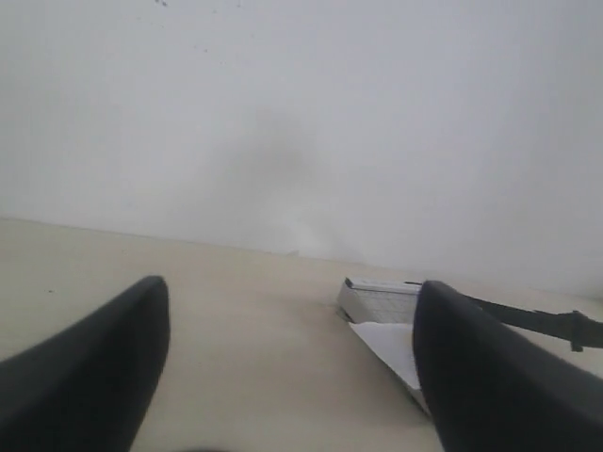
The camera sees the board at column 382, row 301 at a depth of 25.1 inches.
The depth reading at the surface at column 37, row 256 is 21.5 inches.
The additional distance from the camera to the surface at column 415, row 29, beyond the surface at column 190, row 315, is 6.4 inches.
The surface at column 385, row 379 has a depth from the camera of 21.0 inches.
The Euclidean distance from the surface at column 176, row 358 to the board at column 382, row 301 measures 11.9 inches.
